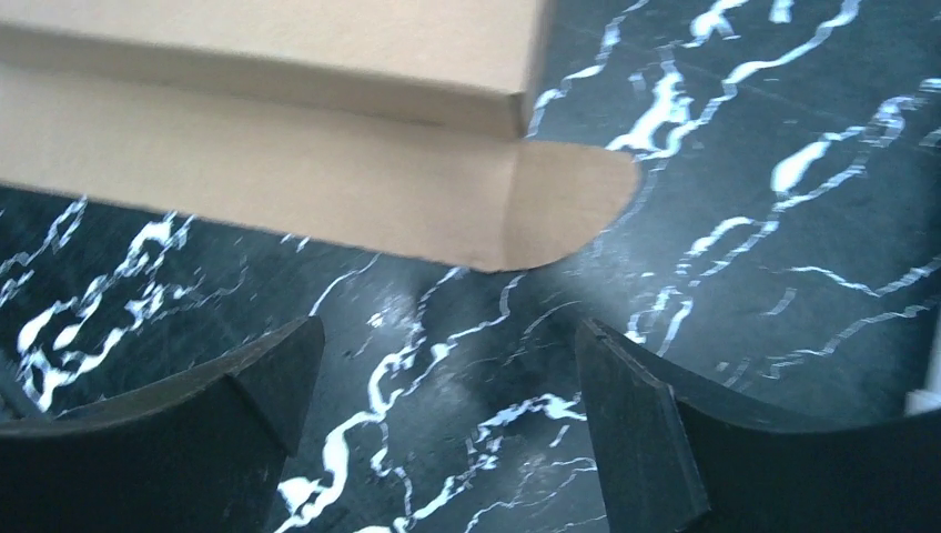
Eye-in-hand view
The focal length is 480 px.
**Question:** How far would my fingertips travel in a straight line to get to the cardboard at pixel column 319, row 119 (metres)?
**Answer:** 0.127 m

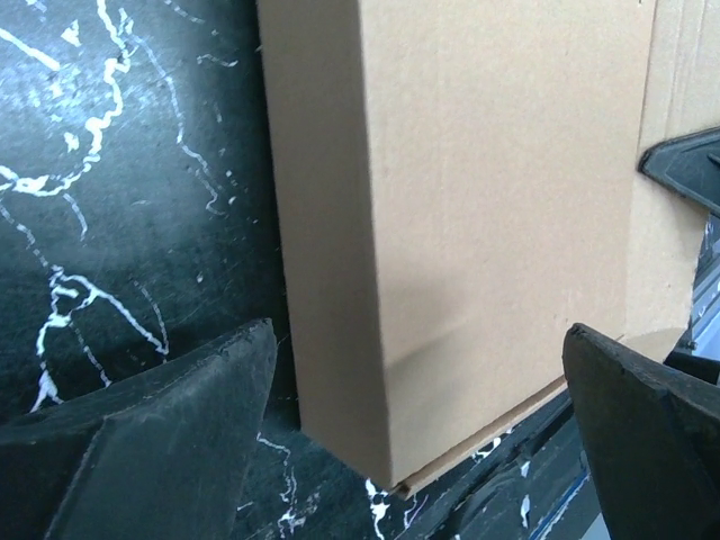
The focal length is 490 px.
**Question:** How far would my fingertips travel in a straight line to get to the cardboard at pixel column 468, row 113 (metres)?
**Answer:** 0.076 m

